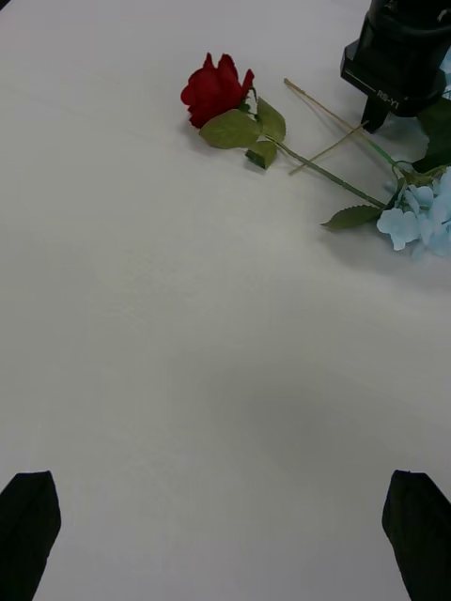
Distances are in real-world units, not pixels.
Q1. What's the straight distance from the point at (82,222) over to the point at (112,168)? Reply in plain English.
A1. Straight-line distance, the point at (82,222) to the point at (112,168): 7.6 cm.

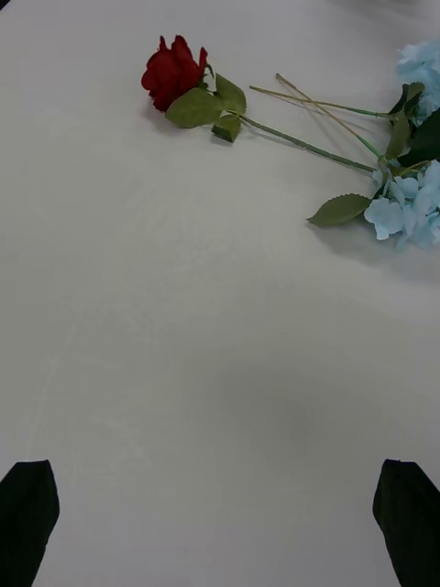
Q2. What's the straight distance from the point at (135,447) over to the point at (301,99)? Reply in plain English.
A2. Straight-line distance, the point at (135,447) to the point at (301,99): 48.0 cm.

